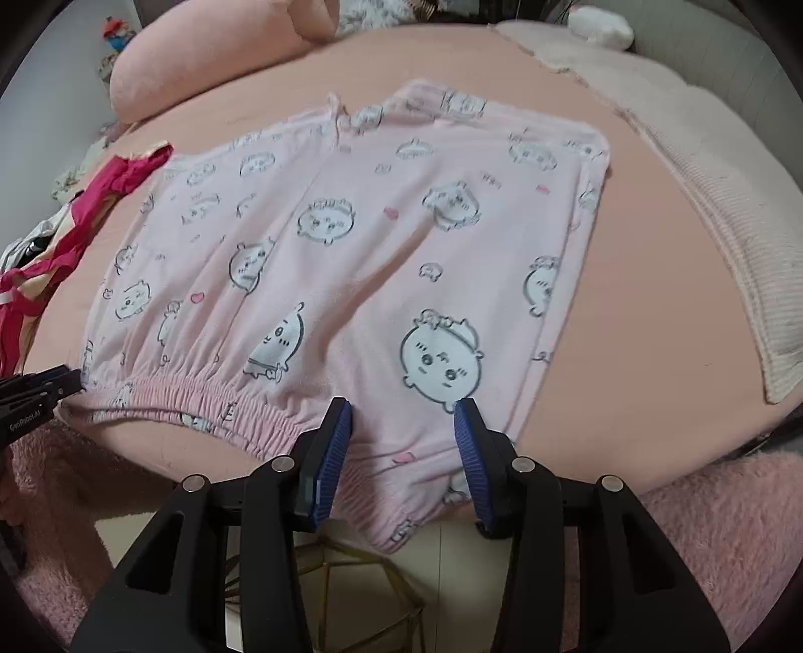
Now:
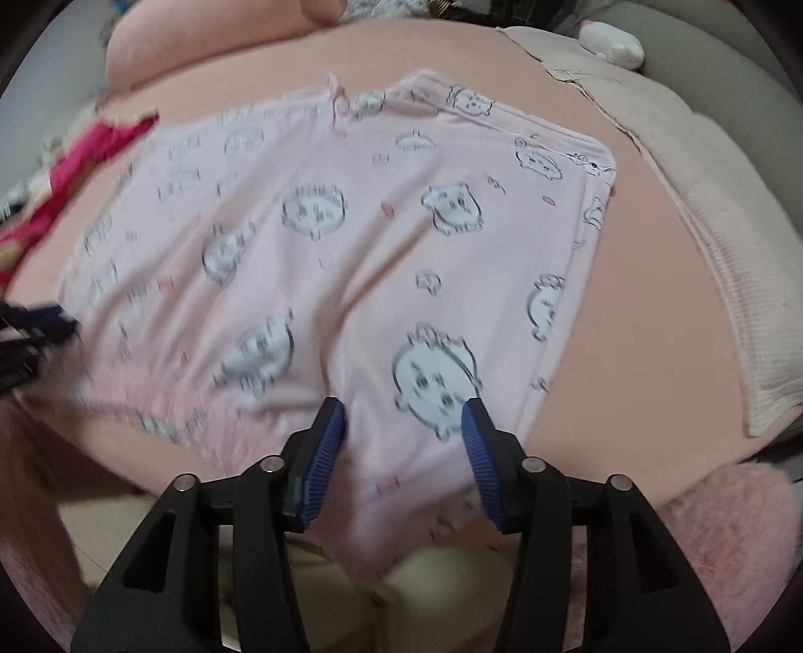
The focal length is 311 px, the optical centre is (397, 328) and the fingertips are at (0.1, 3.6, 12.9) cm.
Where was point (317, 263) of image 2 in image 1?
[330, 265]
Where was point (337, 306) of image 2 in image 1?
[348, 301]
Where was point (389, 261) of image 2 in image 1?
[393, 259]
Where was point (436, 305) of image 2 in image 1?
[438, 291]
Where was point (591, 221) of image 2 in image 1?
[586, 203]
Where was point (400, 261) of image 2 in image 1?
[404, 258]
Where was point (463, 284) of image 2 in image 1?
[463, 271]
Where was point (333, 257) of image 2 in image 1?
[343, 260]
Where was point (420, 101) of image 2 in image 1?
[416, 110]
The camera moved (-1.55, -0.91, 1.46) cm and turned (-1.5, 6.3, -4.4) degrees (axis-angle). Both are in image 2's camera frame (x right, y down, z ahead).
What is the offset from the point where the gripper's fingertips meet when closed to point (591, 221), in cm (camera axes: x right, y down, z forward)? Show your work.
In image 1: (586, 203)
Lens distortion: noticeable, but triangulation still works here
With the camera's turn undone = (586, 203) rotated by (1.5, -6.3, 4.4) degrees = (552, 214)
Shift in x = 552 − 591 = -39 px
Pixels from centre = 552 − 397 = 155 px
Depth = (focal length × move right − pixels from centre × move ahead) / shift = (311 × (-1.55) − 155 × 1.46) / (-39) = (-482.05 − 226.3) / (-39) = -708.35 / (-39) = 18.2 cm
Right of the camera ≈ 14.0 cm
Down from the camera ≈ -7.7 cm
Offset = (right, down, depth) − fingertips = (14.0, -7.7, 18.2) − (0.1, 3.6, 12.9) = (13.9, -11.3, 5.3) cm
Is that point where the fingertips would close? no
